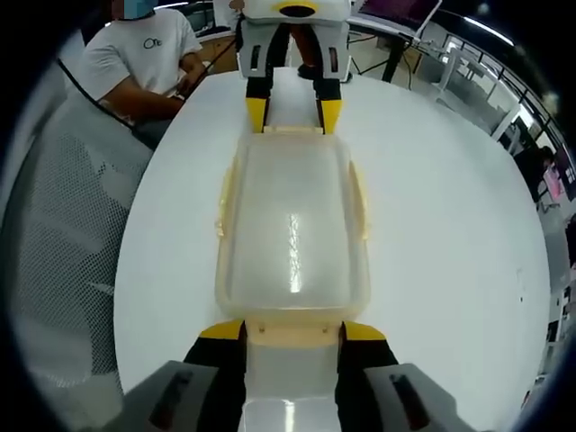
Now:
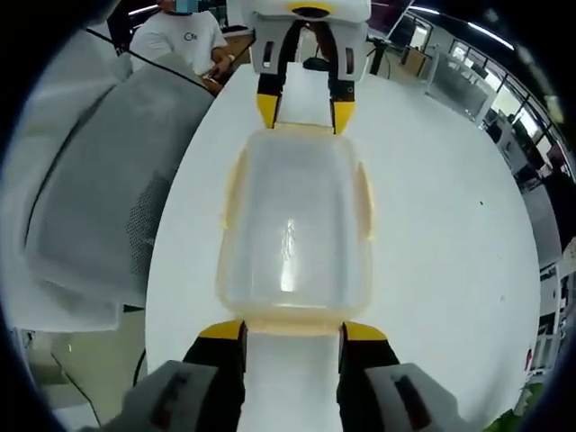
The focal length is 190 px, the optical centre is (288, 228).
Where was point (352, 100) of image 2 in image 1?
moved
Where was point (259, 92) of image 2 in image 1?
moved
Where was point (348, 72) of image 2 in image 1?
moved
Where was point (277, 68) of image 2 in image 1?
moved
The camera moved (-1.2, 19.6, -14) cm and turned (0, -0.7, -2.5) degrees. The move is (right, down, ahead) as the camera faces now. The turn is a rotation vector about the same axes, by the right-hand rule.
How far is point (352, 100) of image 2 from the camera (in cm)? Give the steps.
In image 1: it moved, so can't triangulate
Estimated depth ~ 14.6 cm
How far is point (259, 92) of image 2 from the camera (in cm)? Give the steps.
In image 1: it moved, so can't triangulate
Estimated depth ~ 15.0 cm
